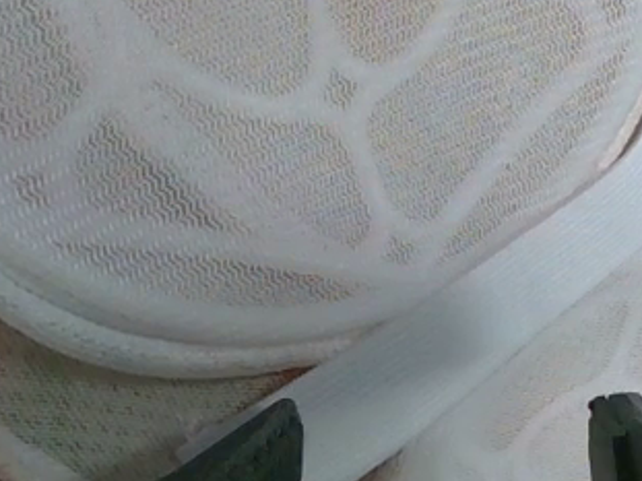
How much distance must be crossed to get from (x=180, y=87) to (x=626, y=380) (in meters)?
0.13

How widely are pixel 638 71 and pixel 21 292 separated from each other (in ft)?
0.36

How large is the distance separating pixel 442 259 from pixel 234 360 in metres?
0.04

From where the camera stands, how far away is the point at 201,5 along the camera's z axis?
14.6 cm

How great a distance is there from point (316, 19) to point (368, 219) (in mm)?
35

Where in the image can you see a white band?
(486, 316)

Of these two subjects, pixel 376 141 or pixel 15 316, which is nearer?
pixel 15 316

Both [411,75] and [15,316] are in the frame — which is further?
[411,75]

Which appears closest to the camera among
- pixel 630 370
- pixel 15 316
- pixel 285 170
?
pixel 15 316

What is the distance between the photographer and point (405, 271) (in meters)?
0.16

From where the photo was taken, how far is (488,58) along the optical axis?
162 mm

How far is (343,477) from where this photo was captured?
0.530ft

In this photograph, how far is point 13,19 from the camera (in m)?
0.13

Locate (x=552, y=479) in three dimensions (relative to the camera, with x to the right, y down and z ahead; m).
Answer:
(0.056, 0.058, 0.207)

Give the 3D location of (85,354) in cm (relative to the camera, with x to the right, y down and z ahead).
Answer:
(-3.3, 1.7, 13.9)

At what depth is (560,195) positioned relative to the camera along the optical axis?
163 mm

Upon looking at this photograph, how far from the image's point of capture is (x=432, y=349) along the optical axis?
159 millimetres

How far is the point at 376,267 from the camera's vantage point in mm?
159
